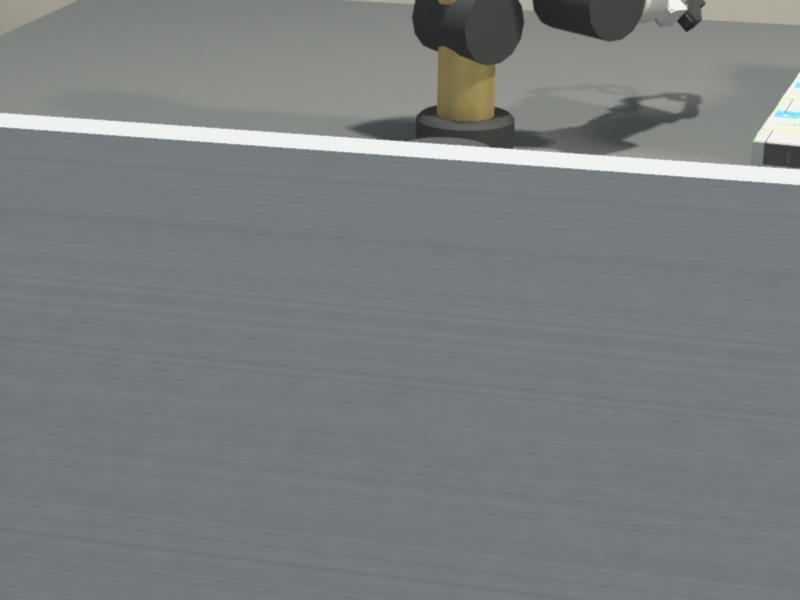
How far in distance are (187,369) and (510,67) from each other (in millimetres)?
1400

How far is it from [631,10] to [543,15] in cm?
8.4

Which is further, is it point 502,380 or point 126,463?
point 126,463

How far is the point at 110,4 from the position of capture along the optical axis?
2.39 metres

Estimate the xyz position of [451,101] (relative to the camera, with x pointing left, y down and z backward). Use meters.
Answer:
(-0.049, -0.188, -1.678)

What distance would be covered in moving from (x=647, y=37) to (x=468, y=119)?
0.62m

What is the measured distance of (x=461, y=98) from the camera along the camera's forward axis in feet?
5.49

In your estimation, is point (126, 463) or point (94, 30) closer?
point (126, 463)

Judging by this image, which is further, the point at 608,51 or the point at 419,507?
the point at 608,51

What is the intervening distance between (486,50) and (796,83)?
60.6cm

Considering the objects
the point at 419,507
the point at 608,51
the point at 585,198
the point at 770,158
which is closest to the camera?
the point at 585,198

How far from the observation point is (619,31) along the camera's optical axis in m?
1.65

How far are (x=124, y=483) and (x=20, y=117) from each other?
0.509 ft

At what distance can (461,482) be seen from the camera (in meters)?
0.70

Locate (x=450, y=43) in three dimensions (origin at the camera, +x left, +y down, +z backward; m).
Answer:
(-0.047, -0.238, -1.651)

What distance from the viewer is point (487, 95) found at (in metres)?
1.68

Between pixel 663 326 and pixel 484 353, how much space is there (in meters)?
0.07

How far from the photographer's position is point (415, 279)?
2.212 ft

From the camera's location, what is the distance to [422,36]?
168.3 cm

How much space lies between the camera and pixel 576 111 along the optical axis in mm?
1866

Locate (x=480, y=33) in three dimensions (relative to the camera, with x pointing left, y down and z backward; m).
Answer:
(-0.074, -0.246, -1.638)

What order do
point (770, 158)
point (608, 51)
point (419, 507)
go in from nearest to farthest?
point (419, 507) → point (770, 158) → point (608, 51)

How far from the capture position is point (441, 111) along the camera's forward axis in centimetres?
169.1
